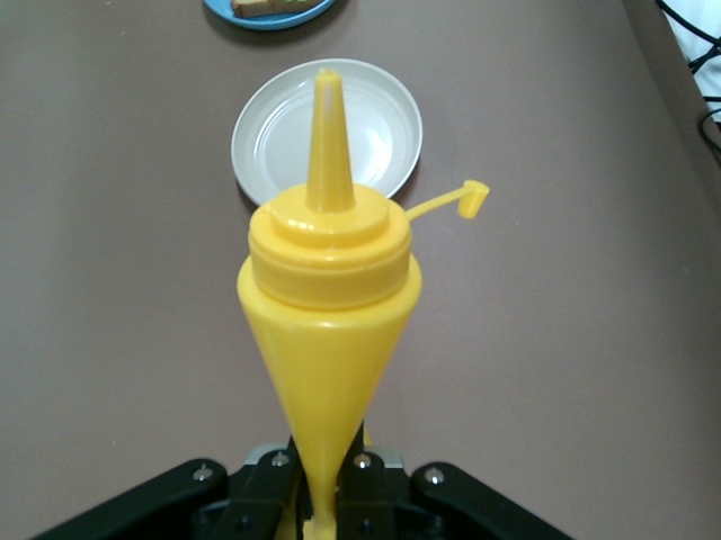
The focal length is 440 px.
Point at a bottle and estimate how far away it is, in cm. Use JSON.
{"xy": [329, 278], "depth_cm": 9.6}
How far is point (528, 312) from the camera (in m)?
0.40
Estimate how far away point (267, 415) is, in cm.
39.6
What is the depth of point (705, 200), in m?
0.42
